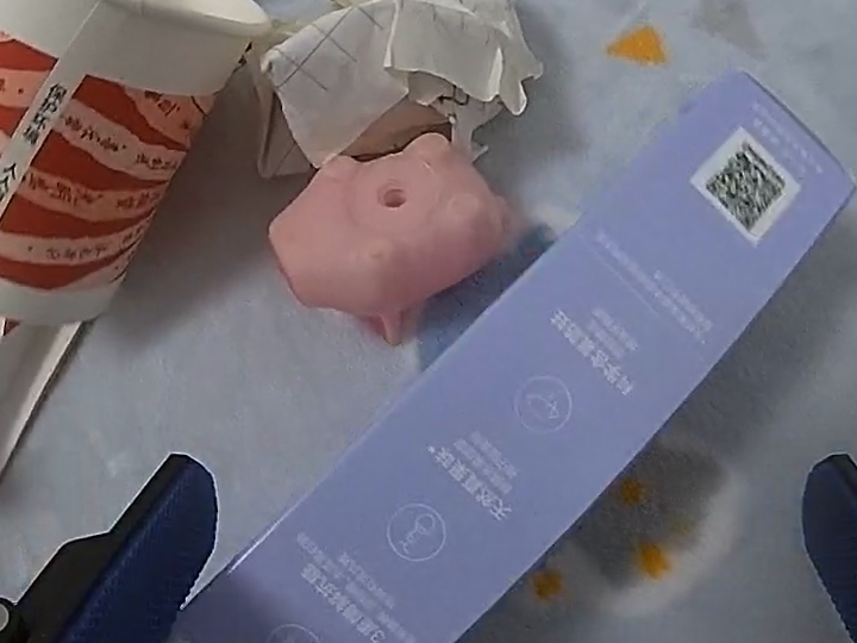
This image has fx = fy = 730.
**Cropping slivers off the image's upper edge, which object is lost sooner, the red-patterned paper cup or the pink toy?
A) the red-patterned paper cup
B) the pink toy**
A

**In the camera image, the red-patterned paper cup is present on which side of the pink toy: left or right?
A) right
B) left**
B

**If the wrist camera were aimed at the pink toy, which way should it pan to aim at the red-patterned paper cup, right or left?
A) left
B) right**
A

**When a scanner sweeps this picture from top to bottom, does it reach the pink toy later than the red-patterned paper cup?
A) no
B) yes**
B

